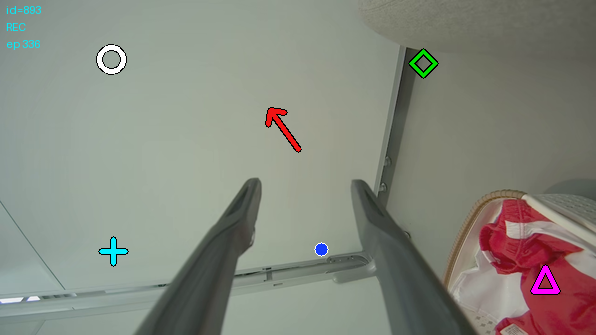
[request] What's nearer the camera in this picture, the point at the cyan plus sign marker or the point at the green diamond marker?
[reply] the point at the green diamond marker
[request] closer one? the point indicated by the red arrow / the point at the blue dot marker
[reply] the point indicated by the red arrow
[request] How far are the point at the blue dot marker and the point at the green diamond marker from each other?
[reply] 74.1 cm
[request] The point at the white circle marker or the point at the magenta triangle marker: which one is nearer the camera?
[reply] the point at the magenta triangle marker
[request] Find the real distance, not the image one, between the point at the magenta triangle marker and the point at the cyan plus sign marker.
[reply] 107.5 cm
